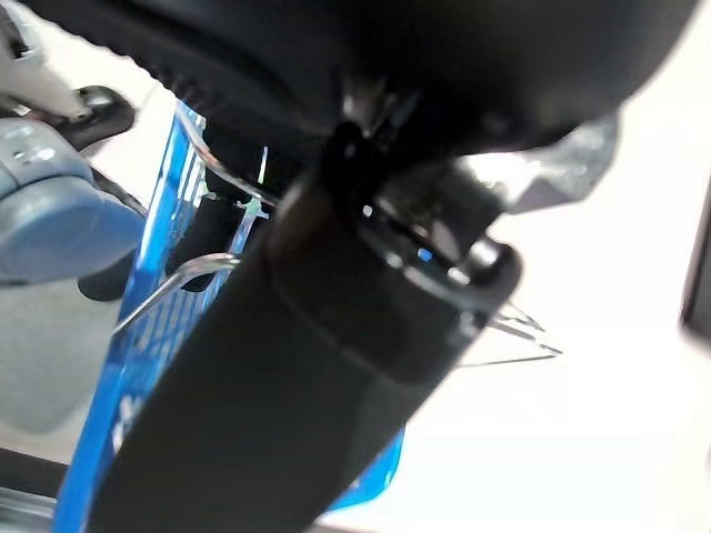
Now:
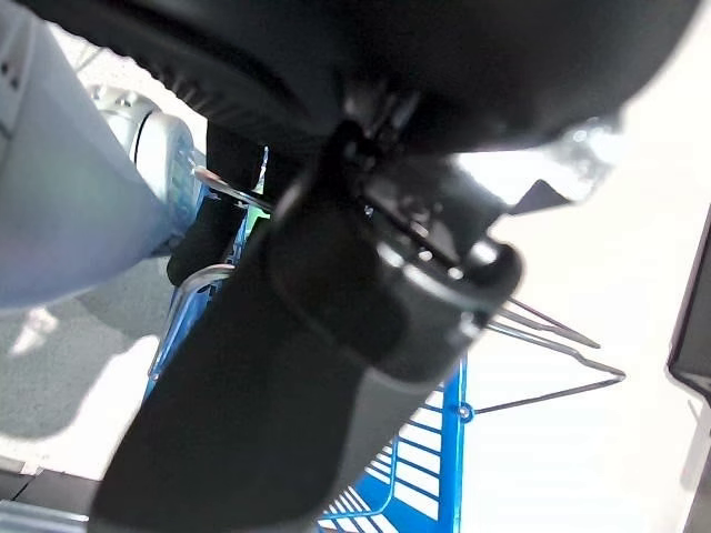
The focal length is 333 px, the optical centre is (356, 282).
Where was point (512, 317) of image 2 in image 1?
hidden
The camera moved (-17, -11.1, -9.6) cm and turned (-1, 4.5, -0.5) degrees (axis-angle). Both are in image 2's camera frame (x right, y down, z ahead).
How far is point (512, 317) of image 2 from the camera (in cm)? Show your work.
Same point in image 1: hidden, so can't triangulate
Depth by eye ~ 74.4 cm
